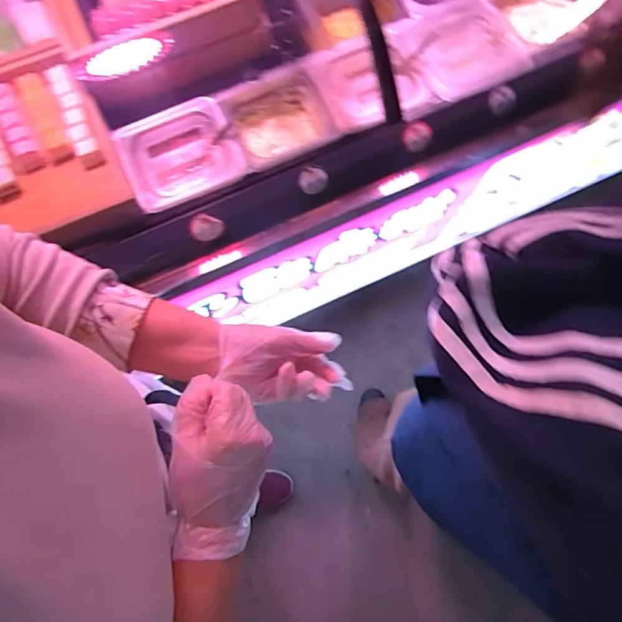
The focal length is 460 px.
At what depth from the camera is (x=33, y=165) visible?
2.369 ft

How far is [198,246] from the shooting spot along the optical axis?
752mm

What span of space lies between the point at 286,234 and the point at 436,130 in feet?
0.990

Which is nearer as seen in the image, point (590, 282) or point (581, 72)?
point (590, 282)

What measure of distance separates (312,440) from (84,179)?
1.071 meters

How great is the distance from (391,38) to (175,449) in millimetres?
802

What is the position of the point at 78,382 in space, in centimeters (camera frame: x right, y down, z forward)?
(-15.3, 4.7, 30.3)

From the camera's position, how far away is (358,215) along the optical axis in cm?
82.3

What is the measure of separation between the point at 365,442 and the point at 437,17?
3.395 ft

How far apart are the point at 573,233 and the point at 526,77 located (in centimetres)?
63.6

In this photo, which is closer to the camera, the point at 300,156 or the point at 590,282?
the point at 590,282

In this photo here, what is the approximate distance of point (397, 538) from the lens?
1.491 meters

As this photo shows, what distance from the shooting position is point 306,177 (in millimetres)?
728

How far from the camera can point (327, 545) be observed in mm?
1555

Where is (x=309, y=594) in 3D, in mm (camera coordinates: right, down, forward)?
(-5, 964, 1562)

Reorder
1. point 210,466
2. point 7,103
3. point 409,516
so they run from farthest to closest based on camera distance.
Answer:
point 409,516 > point 7,103 > point 210,466

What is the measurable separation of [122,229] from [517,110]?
27.69 inches

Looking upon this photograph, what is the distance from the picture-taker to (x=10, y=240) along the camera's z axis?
40.5 centimetres

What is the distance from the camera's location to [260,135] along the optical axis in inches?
32.86

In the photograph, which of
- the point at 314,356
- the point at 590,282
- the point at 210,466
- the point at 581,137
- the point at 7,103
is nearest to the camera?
the point at 590,282

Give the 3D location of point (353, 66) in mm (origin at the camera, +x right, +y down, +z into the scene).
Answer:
(76, -433, 817)

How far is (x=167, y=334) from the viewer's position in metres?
0.440

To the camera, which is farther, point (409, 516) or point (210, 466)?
point (409, 516)
